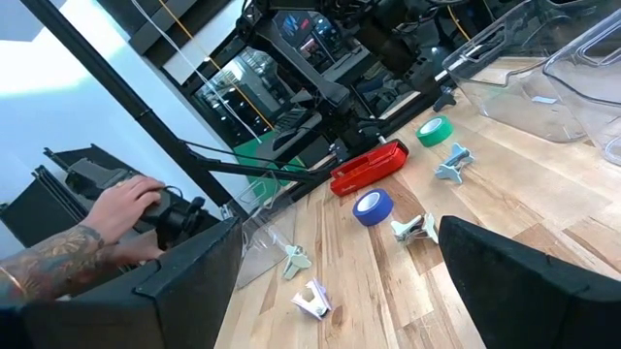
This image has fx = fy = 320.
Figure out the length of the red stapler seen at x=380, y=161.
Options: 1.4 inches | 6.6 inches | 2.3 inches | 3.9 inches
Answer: 6.6 inches
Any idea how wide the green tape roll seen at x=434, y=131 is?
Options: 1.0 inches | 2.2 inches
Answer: 2.2 inches
